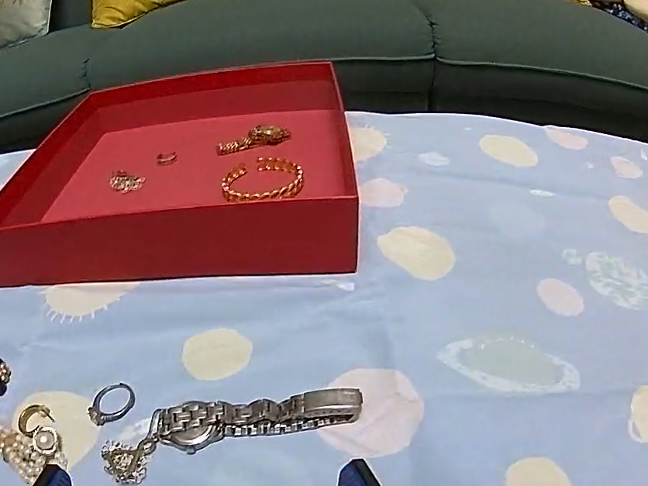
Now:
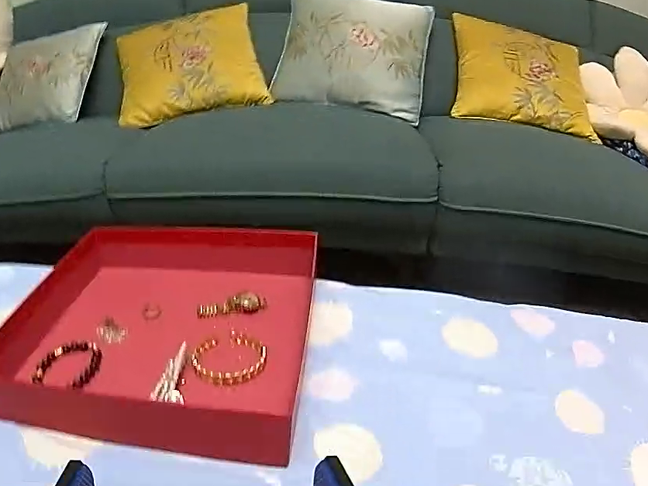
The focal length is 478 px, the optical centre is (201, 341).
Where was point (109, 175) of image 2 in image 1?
[92, 72]
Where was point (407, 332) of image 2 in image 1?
[444, 146]
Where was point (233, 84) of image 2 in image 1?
out of view
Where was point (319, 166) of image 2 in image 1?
[309, 32]
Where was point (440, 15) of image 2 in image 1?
out of view
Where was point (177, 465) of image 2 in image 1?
[230, 287]
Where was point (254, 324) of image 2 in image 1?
[282, 150]
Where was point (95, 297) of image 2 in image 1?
[102, 157]
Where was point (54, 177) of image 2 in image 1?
[34, 85]
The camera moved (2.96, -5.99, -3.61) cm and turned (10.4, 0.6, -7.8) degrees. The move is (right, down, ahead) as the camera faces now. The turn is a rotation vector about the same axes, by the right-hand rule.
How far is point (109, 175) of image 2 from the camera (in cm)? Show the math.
Same point in image 1: (92, 72)
Lens distortion: too large to triangulate
Depth ~ 100.8 cm
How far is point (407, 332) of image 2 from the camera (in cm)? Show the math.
Same point in image 1: (444, 146)
Lens distortion: too large to triangulate
Depth ~ 38.2 cm
